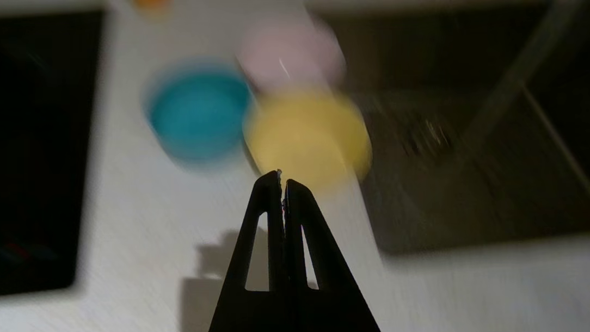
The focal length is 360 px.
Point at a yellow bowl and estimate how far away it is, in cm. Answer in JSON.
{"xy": [305, 132], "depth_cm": 42.0}
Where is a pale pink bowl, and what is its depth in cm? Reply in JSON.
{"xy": [290, 55], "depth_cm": 48.2}
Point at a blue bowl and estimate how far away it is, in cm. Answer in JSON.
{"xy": [201, 101], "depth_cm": 43.9}
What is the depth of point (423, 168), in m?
0.389
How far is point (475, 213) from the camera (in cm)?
36.0
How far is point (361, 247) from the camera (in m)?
0.346
